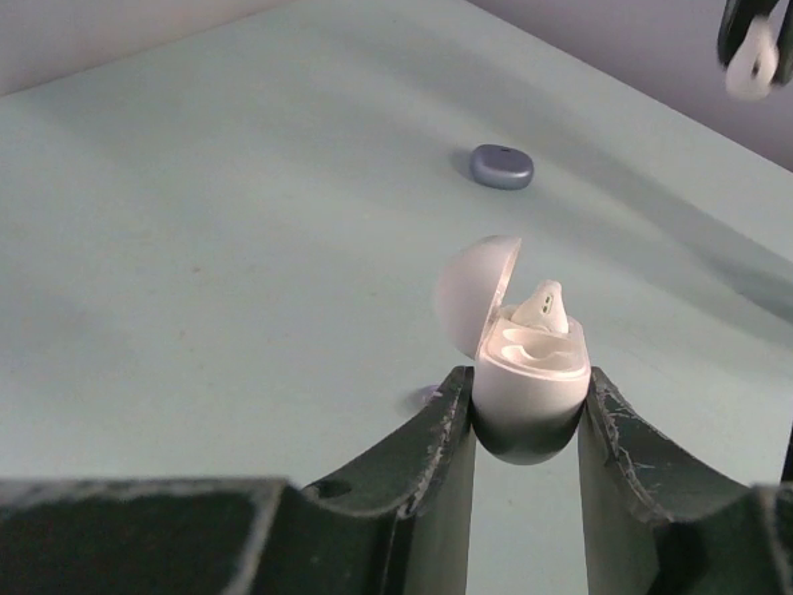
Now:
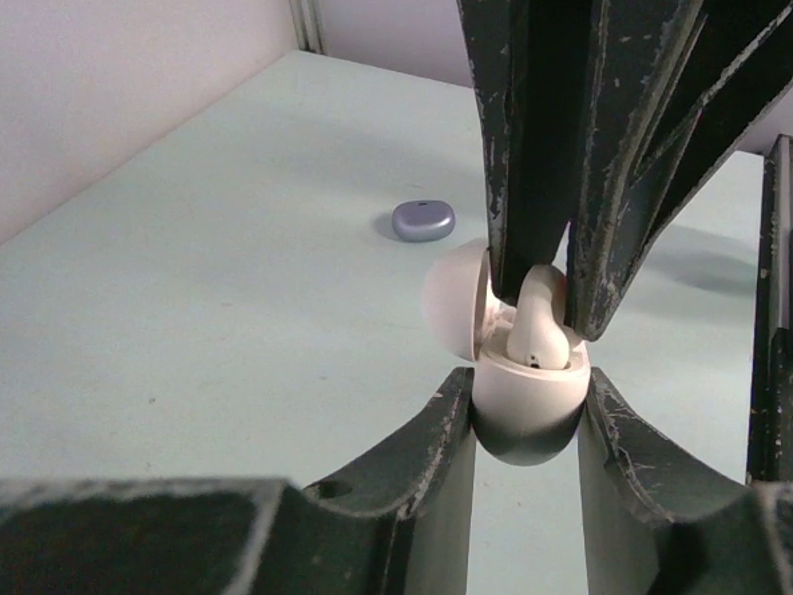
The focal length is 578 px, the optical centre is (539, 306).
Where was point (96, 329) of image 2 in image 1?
[153, 182]
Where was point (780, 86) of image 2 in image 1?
moved
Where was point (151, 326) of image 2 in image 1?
[209, 194]
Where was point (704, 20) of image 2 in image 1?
moved
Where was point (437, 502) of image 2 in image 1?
on the gripper
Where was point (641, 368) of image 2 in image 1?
[689, 369]
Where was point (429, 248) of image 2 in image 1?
[502, 196]
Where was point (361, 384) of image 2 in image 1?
[410, 309]
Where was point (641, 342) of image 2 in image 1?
[693, 344]
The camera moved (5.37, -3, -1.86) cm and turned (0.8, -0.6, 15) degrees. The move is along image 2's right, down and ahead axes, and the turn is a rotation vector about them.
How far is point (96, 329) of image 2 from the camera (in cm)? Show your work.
Match in image 1: (153, 182)
Lens distortion: small
With the camera's turn undone = (153, 182) rotated by (-0.8, 0.6, -15) degrees = (145, 293)
Shift in x = 145 - 96 = 49 px
Pixels from centre = 145 - 539 = -394 px
Depth = (focal length × move right - pixels from centre × move ahead) / shift = (578 × 5.37 - (-394) × (-1.86)) / 49 = (3103.86 - 732.84) / 49 = 2371.02 / 49 = 48.4 cm
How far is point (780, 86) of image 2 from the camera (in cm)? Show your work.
Match in image 1: it moved, so can't triangulate
Estimated depth ≈ 12.7 cm
